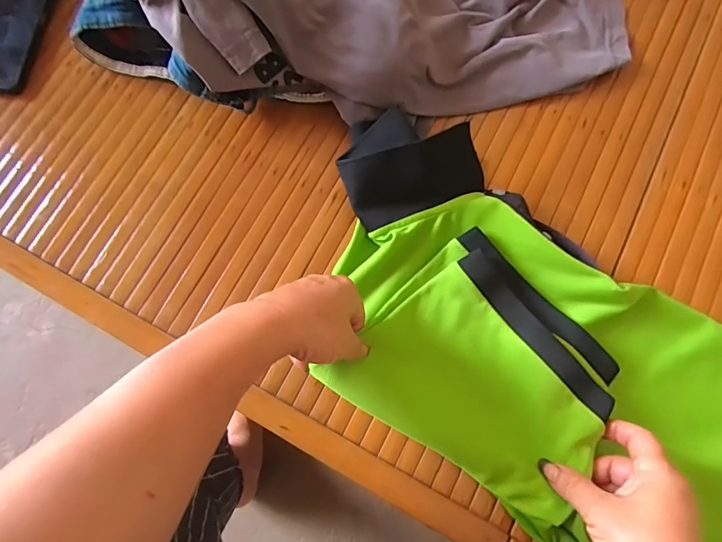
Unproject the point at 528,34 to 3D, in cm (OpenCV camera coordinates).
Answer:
(16.7, -23.8, 45.4)

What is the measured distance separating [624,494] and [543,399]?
0.254 ft

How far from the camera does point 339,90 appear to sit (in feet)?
1.314

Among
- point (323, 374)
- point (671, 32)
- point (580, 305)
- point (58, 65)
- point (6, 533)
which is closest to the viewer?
point (6, 533)

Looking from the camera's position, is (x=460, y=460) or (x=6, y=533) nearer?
(x=6, y=533)

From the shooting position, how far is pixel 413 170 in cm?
38.5

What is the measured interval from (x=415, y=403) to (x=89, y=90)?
450 millimetres

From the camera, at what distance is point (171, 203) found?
1.318 feet

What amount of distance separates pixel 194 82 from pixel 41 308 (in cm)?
53.6

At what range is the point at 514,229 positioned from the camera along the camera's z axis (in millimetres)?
389

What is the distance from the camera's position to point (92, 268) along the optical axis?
0.381m

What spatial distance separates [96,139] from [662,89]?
580mm

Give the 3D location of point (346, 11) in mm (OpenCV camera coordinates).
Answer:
(-15, -236, 394)

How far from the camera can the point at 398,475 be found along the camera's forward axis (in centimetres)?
35.0

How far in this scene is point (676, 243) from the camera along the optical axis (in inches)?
16.65

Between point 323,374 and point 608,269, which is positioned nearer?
point 323,374

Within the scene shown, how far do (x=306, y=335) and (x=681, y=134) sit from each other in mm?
434

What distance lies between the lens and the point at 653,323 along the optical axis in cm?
39.4

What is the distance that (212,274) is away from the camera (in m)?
0.387

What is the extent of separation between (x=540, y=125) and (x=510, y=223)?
128 millimetres

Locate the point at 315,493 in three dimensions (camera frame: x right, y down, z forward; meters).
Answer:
(-0.070, 0.334, 0.618)

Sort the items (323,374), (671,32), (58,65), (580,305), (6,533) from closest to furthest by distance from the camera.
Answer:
(6,533)
(323,374)
(580,305)
(58,65)
(671,32)

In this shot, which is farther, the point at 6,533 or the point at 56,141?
the point at 56,141
